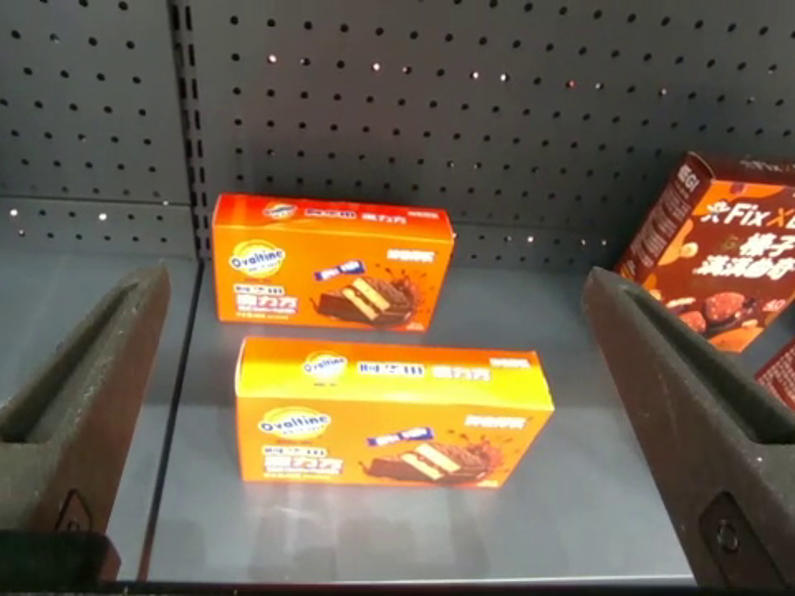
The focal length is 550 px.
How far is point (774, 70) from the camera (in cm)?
40.7
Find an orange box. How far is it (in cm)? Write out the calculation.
Position in the image: (383, 414)
Endpoints: (238, 409), (549, 418)
Apparent size = sqrt((549 - 238)^2 + (418 - 409)^2) = 311 px
Real size ≈ 17.5 cm
Distance from the camera = focal length * real size / apparent size = 550 * 17.5 / 311 = 30.9 cm
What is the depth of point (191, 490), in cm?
35.8
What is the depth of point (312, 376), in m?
0.30
